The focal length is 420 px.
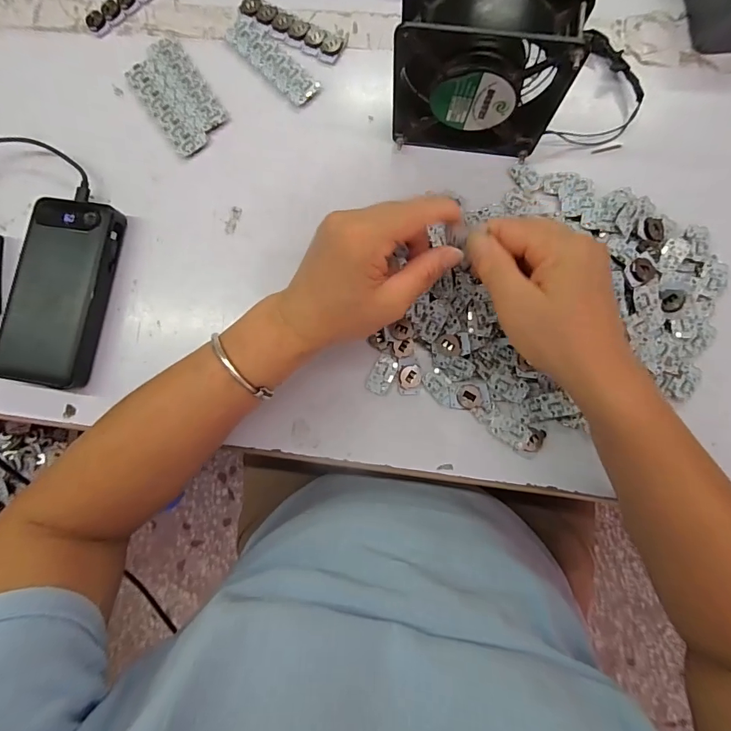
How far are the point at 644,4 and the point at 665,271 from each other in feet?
0.828

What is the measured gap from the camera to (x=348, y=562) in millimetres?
321

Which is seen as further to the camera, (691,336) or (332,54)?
(332,54)

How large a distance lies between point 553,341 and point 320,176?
24.6cm

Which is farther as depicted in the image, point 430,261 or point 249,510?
point 249,510

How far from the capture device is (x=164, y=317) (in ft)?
1.186

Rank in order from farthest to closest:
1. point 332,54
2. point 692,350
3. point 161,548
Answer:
point 161,548
point 332,54
point 692,350

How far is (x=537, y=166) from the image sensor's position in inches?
13.78

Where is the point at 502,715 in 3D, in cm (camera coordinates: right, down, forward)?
(6.7, 17.0, 22.2)

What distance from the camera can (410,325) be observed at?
0.331 metres

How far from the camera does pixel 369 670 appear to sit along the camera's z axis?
24.0cm

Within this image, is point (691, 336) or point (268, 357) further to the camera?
point (691, 336)

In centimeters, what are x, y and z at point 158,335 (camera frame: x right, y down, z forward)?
(-17.9, -2.8, 36.2)

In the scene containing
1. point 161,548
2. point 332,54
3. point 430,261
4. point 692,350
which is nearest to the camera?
point 430,261

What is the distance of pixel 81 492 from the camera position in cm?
25.5

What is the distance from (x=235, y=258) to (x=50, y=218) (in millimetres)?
159

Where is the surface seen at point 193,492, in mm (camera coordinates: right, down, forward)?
(-444, 320, 1112)

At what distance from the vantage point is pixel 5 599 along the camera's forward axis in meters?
0.214

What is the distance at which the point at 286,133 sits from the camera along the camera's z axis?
0.365 metres

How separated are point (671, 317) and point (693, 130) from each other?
0.169 metres

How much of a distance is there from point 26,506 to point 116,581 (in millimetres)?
74

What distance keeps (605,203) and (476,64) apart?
156 millimetres

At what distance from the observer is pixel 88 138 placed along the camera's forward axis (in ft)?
1.248
